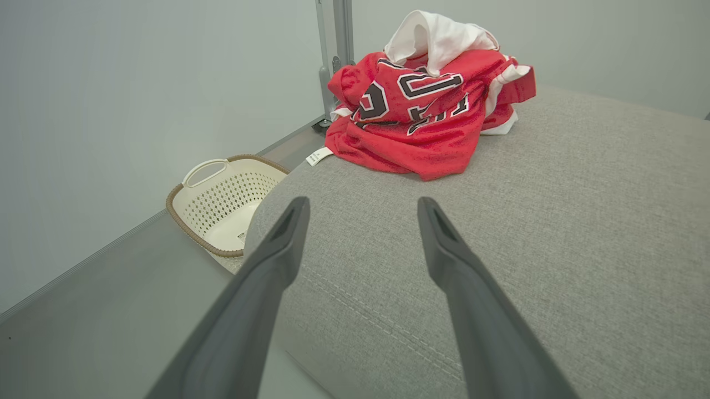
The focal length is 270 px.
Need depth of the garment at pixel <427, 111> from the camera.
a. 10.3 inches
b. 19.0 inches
a
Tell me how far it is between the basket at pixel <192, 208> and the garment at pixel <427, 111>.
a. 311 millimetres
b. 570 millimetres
b
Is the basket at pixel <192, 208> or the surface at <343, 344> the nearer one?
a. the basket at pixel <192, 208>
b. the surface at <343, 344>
b
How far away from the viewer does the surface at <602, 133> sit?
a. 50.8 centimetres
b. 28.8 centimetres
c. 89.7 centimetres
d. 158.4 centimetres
b
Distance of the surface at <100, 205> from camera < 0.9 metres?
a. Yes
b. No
a
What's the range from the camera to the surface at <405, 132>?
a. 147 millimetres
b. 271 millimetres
b
